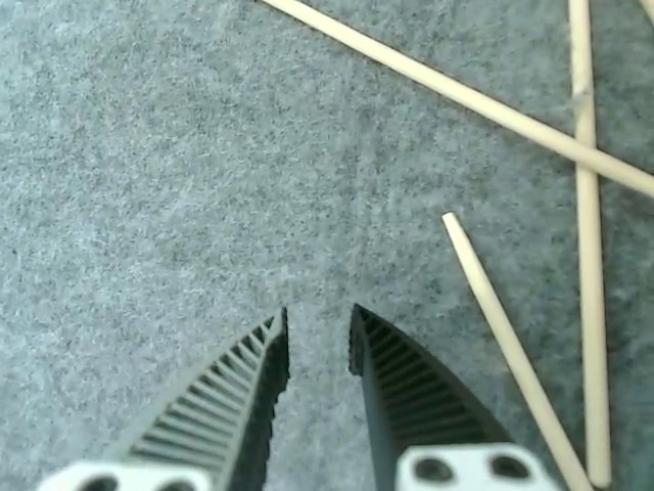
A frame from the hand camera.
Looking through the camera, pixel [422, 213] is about 15.6 centimetres away.
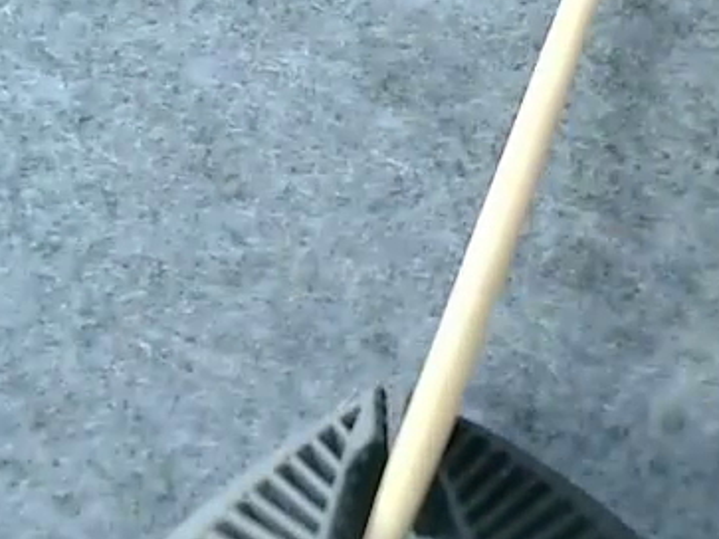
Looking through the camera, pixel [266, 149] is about 16.6 centimetres away.
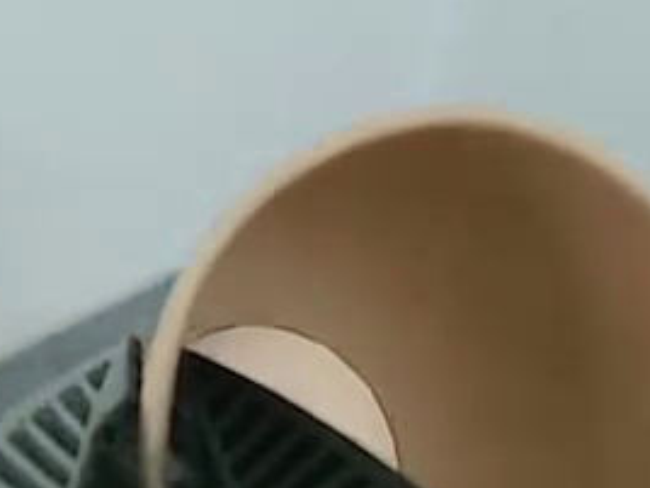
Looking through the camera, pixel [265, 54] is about 56.9 centimetres away.
